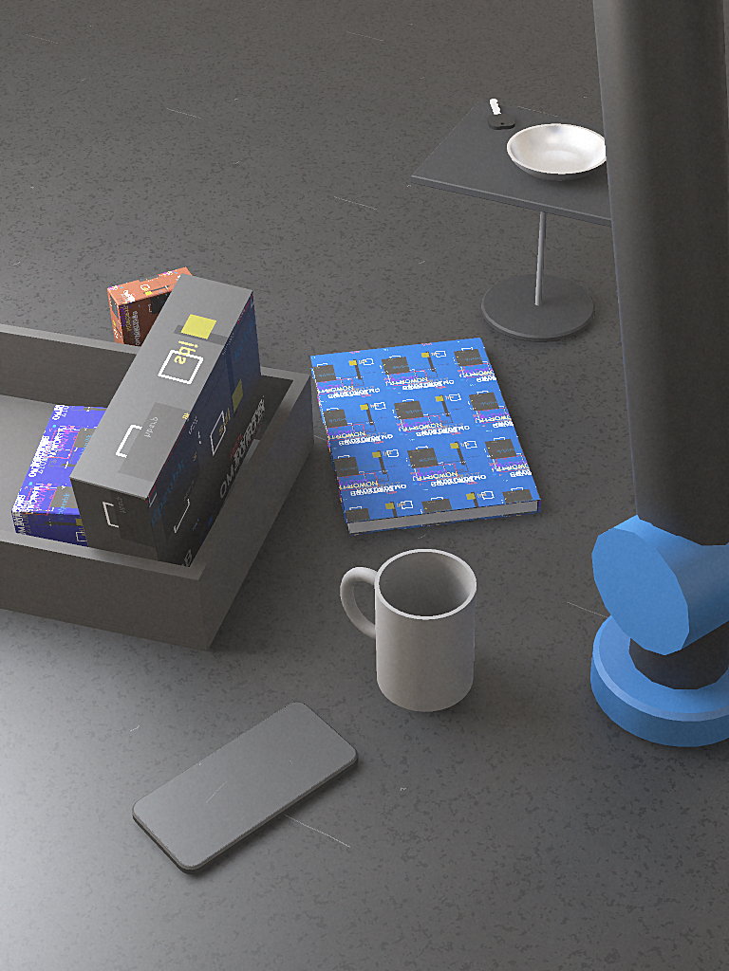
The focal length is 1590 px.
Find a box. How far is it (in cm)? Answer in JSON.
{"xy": [175, 428], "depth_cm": 113.9}
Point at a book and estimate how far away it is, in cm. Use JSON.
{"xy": [420, 437], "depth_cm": 136.7}
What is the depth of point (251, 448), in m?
1.379
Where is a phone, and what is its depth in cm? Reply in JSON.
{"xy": [244, 787], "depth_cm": 108.9}
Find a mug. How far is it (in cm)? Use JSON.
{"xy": [415, 645], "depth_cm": 110.5}
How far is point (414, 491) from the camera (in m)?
1.313
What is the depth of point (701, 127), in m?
0.900
